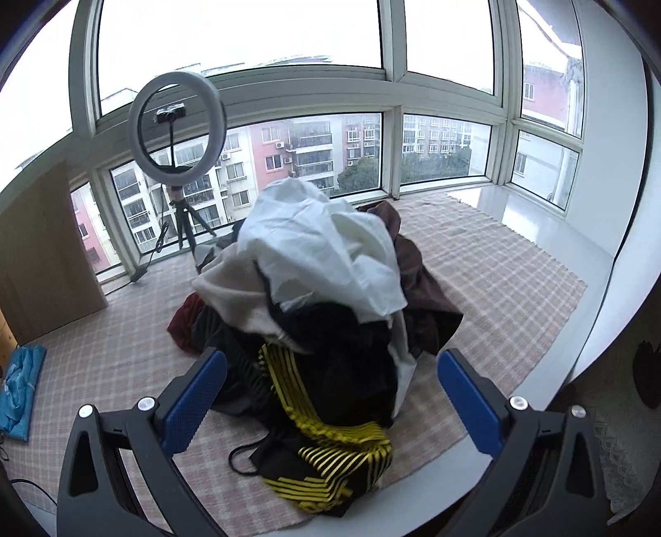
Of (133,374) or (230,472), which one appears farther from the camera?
(133,374)

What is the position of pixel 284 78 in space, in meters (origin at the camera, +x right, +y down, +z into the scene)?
(-0.115, -0.493, 0.485)

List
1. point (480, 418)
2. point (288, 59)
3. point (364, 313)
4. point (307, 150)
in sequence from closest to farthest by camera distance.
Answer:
point (480, 418)
point (364, 313)
point (288, 59)
point (307, 150)

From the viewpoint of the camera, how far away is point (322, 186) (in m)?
0.795

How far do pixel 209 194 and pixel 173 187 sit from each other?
0.583 ft

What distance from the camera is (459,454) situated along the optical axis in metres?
0.254

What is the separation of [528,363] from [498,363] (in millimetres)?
69

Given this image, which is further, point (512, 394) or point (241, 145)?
point (241, 145)

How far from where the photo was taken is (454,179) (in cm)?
100.3

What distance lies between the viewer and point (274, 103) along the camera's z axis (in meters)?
0.494

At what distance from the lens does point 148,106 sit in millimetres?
373

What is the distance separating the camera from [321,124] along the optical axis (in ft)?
2.175

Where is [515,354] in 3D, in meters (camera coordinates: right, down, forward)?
(0.338, 0.140, 0.364)

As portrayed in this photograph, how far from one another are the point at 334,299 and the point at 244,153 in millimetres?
583

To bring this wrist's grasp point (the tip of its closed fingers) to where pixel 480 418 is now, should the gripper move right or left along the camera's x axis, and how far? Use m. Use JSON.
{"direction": "right", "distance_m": 0.052}

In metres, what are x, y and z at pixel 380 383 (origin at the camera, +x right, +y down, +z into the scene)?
(0.055, 0.116, 0.262)

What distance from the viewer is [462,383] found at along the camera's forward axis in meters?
0.086

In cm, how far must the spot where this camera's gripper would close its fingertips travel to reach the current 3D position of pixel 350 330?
11.6

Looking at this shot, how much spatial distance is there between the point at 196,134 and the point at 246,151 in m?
0.165

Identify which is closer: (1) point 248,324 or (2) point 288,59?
(1) point 248,324

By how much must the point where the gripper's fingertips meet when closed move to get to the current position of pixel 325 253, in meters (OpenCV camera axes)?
(-0.006, -0.058, 0.106)

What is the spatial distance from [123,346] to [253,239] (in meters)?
0.442

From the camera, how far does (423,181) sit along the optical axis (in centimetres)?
95.4

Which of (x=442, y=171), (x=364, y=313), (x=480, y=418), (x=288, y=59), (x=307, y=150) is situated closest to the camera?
(x=480, y=418)

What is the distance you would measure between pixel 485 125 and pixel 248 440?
1.414 metres

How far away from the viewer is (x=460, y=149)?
0.934 m

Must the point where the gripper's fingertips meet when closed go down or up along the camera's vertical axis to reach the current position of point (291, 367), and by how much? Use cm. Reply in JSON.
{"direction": "down", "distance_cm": 6.9}
